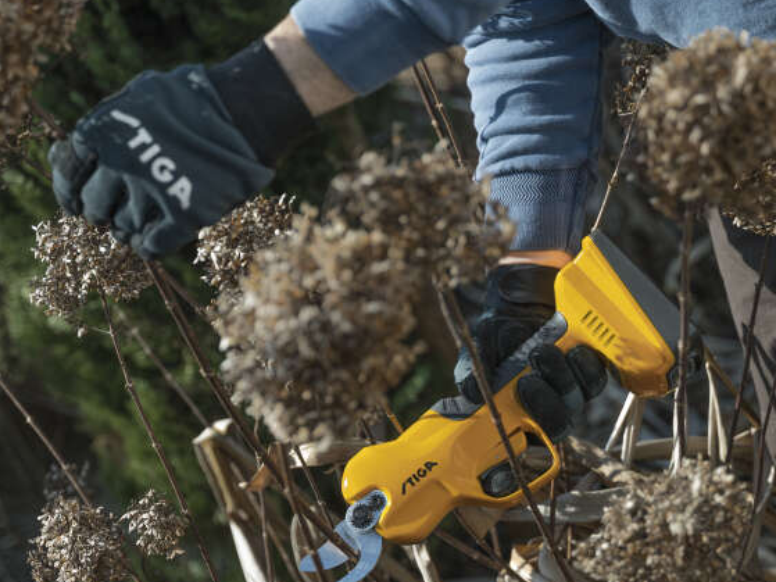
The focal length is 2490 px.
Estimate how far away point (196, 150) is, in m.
1.67
